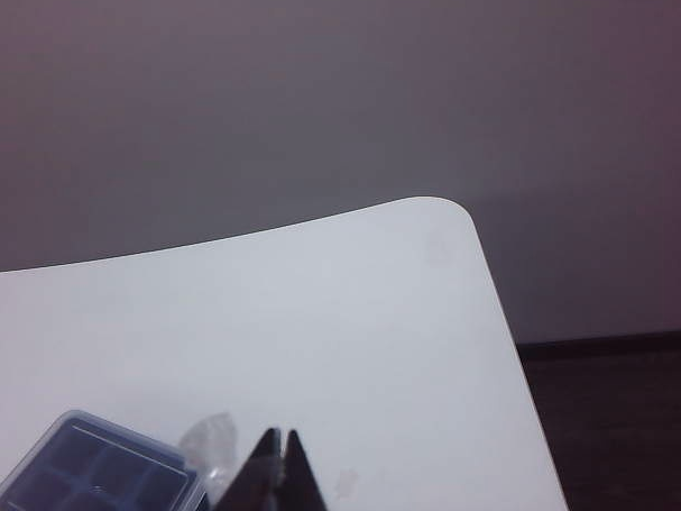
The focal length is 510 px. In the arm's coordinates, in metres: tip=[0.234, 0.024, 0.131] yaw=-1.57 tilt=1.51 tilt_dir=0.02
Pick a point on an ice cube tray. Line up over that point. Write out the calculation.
Ice cube tray: at (99, 478)
Where the gripper would land: below the picture
Offset right in the picture ~ -0.154 m
Offset up in the picture ~ 0.094 m
Picture right, in the arm's axes = (cos(yaw), sin(yaw)) = (cos(-1.57), sin(-1.57)) = (0.001, -1.000)
Picture up, in the arm's axes = (-sin(yaw), cos(yaw)) = (1.000, 0.001)
Move = offset right * picture right + offset up * picture up = -0.154 * (0.001, -1.000) + 0.094 * (1.000, 0.001) = (0.094, 0.154) m
Target = tip + move = (0.234, 0.024) + (0.094, 0.154) = (0.328, 0.178) m
Distance to move = sqrt(0.094**2 + 0.154**2) = 0.180 m
Lined up before the move (within 0.02 m)? 0.180 >= 0.02, so no
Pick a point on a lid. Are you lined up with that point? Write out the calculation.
Lid: at (193, 492)
Where the gripper would land: below the picture
Offset right in the picture ~ -0.097 m
Offset up in the picture ~ 0.082 m
Picture right, in the arm's axes = (cos(yaw), sin(yaw)) = (cos(-1.57), sin(-1.57)) = (0.001, -1.000)
Picture up, in the arm's axes = (-sin(yaw), cos(yaw)) = (1.000, 0.001)
Move = offset right * picture right + offset up * picture up = -0.097 * (0.001, -1.000) + 0.082 * (1.000, 0.001) = (0.082, 0.097) m
Target = tip + move = (0.234, 0.024) + (0.082, 0.097) = (0.316, 0.121) m
Distance to move = sqrt(0.082**2 + 0.097**2) = 0.127 m
Lined up (within 0.02 m)? 0.127 >= 0.02, so no
